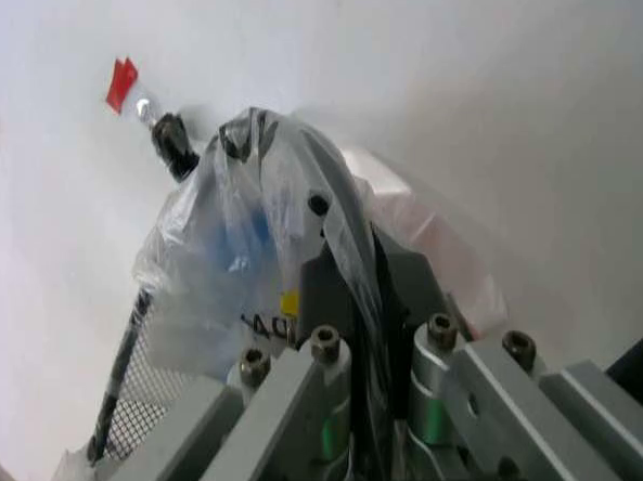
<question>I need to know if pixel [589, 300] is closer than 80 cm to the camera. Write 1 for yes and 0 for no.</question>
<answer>1</answer>
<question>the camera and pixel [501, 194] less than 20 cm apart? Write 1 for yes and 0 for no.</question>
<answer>0</answer>
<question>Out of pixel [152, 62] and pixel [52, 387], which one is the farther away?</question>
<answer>pixel [52, 387]</answer>
